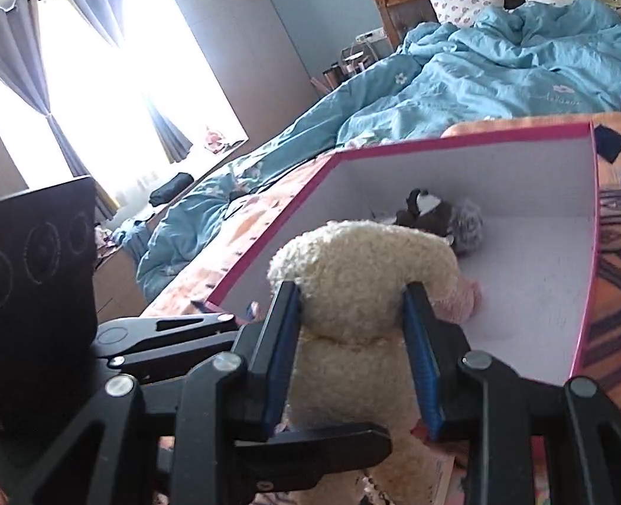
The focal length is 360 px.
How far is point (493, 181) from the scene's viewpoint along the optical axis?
0.315m

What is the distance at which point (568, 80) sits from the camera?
27.78 inches

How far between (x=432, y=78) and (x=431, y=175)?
957 millimetres

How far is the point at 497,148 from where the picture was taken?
28.5 cm

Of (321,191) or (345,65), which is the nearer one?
(321,191)

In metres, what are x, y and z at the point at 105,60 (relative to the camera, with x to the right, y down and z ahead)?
(-1.478, -1.251, 1.977)

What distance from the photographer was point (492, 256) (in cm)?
31.4

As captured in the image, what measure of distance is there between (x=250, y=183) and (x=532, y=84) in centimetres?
91.9

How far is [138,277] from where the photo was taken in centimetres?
112.0

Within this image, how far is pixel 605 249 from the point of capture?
0.242 m

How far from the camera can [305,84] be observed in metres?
2.795

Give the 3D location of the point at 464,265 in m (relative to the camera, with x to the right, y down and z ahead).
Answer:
(0.146, 0.015, 0.326)

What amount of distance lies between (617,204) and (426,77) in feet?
3.483

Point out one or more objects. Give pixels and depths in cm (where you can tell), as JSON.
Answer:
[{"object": "pink box", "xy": [454, 144], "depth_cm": 31.3}, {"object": "blue duvet", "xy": [512, 68]}, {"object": "cream curly plush toy", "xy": [358, 263], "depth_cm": 11.2}]

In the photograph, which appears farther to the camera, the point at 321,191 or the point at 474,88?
the point at 474,88

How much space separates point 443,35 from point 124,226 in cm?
207.4

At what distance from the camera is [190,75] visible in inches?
92.24

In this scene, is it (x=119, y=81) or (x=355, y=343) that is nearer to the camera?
(x=355, y=343)
